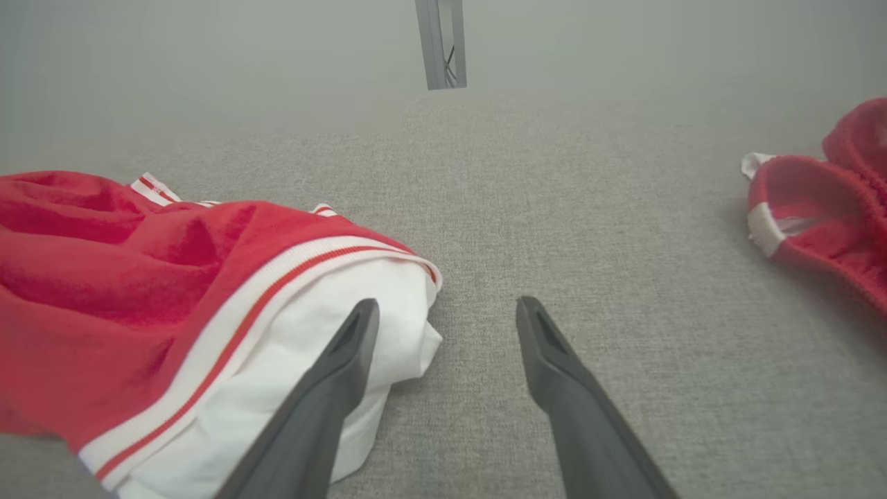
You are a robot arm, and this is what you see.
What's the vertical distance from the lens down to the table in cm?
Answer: 13.5 centimeters.
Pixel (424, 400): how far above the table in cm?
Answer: 0.0 centimeters.
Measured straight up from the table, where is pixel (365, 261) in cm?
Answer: 4.6 centimeters.
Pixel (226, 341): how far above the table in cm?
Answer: 4.0 centimeters.
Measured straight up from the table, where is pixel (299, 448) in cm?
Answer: 7.1 centimeters.
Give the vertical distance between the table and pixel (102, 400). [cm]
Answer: 3.3 centimeters.
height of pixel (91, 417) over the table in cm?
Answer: 3.1 centimeters.
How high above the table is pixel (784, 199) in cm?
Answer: 1.8 centimeters.
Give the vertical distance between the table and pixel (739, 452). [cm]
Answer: 0.0 centimeters.
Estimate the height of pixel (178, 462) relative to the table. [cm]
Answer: 3.2 centimeters.
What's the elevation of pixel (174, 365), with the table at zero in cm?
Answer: 3.5 centimeters.
